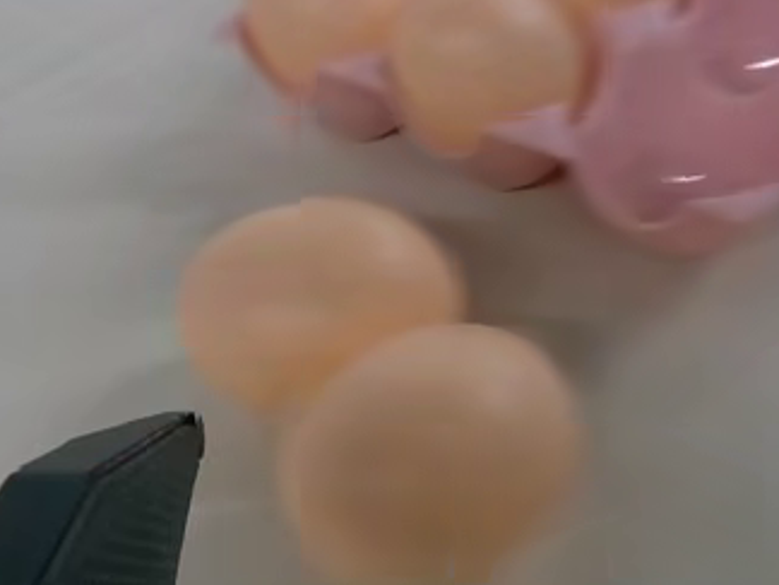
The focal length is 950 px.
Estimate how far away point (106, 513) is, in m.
0.074
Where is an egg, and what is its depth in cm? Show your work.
Location: (431, 458)
Edge pixels: (360, 361), (500, 560)
Size in pixels = sqrt((500 - 360)^2 + (560 - 361)^2) = 243 px
Physical size: about 3.4 cm
Distance from the camera = focal length * physical size / size in pixels = 950 * 3.4 / 243 = 13.3 cm
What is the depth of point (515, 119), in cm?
18.3
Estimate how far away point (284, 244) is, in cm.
15.4
